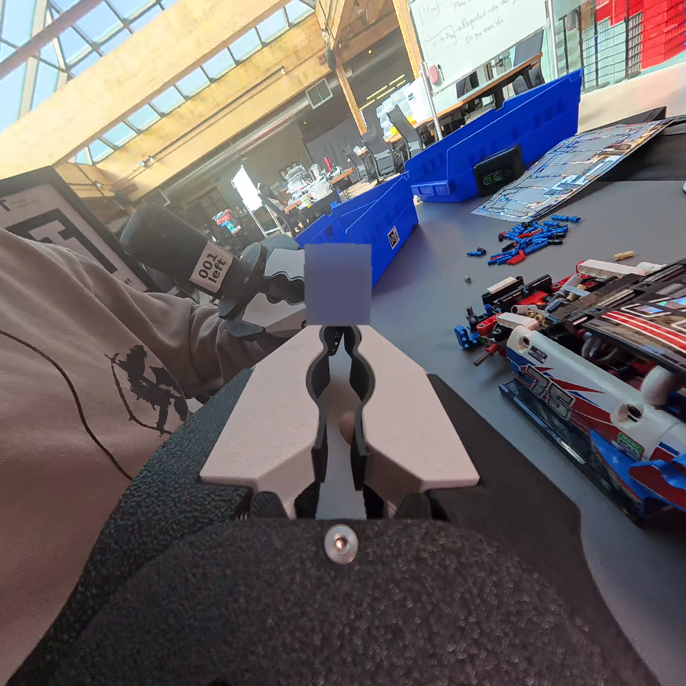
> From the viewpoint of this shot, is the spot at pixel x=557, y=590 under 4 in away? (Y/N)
Y.
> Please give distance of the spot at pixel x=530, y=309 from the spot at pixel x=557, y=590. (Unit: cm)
About 20.0 cm.
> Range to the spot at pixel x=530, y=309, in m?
About 0.208 m.
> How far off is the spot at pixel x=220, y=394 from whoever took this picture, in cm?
About 8.6 cm.
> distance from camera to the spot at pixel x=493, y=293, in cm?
About 26.3 cm.
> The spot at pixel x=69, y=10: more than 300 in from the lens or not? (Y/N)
N.
